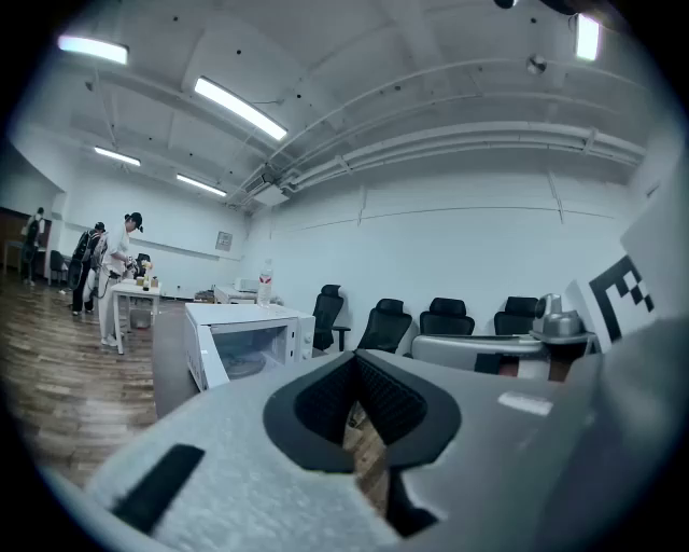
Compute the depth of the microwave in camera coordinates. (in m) 0.65 meters, roughly.
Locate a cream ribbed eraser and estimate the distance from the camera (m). I don't see the cream ribbed eraser anywhere in the frame.
